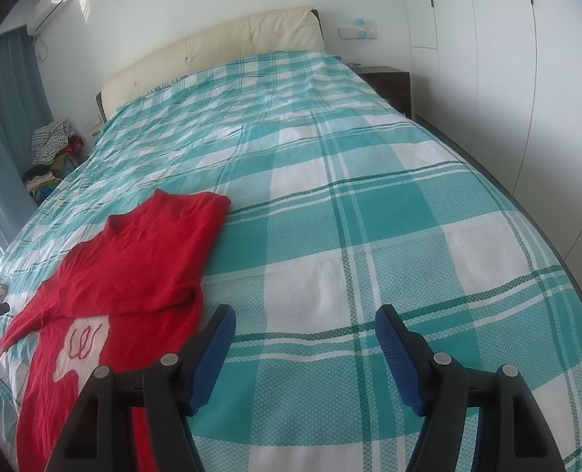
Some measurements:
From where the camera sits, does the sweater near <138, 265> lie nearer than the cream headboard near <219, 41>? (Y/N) Y
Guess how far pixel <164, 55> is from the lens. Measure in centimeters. Depth: 116.3 centimeters.
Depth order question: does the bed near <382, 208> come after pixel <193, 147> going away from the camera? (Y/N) N
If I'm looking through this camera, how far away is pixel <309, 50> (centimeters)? Approximately 117.3 centimeters.
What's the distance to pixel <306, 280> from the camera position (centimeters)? Estimated at 22.2 centimeters.
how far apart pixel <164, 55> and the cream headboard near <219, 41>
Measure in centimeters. ~39.4 centimeters
